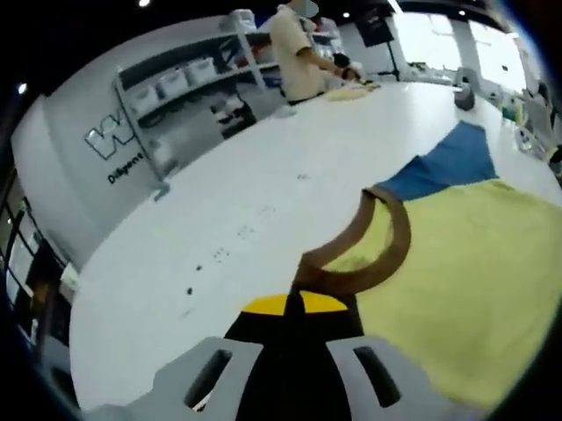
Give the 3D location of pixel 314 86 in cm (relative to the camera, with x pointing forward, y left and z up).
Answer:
(104.6, -20.0, 83.5)

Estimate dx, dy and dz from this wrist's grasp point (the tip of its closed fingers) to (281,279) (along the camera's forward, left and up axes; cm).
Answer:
(4.2, 0.1, -1.4)

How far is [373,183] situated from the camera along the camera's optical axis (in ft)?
0.744

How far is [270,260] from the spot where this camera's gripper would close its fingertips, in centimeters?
6.5

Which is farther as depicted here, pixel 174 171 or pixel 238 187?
pixel 174 171

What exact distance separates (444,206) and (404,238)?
0.240ft

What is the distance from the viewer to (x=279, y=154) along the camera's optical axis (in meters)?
0.407

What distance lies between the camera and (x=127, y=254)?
30.5 centimetres

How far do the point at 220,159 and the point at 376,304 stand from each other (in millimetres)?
567

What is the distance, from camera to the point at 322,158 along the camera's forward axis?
32.7 centimetres

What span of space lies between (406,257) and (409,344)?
0.076m

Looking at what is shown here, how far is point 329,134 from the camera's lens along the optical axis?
0.417 m

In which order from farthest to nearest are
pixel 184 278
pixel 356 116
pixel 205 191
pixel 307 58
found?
pixel 307 58 > pixel 356 116 > pixel 205 191 > pixel 184 278

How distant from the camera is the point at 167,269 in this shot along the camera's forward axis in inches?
8.89

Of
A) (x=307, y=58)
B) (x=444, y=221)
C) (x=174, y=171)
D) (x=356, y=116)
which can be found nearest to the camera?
(x=444, y=221)

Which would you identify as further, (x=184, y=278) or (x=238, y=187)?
(x=238, y=187)

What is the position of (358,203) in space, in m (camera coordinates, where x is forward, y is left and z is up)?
(0.209, -0.087, 0.009)

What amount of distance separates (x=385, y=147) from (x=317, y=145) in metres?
0.149

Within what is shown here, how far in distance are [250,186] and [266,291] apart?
21.0cm

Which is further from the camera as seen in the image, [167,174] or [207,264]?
[167,174]

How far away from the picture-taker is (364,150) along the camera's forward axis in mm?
304

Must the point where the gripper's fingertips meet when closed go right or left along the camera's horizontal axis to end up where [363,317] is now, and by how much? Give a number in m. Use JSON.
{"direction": "right", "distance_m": 0.059}

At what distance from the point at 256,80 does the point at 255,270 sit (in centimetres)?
236.4

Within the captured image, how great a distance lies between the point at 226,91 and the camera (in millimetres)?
2220

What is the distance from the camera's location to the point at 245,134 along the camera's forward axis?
0.720 m

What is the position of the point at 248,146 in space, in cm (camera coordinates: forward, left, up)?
(55.2, 11.3, 20.1)

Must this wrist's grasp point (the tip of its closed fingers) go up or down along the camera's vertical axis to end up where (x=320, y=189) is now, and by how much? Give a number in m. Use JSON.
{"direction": "up", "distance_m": 0.079}
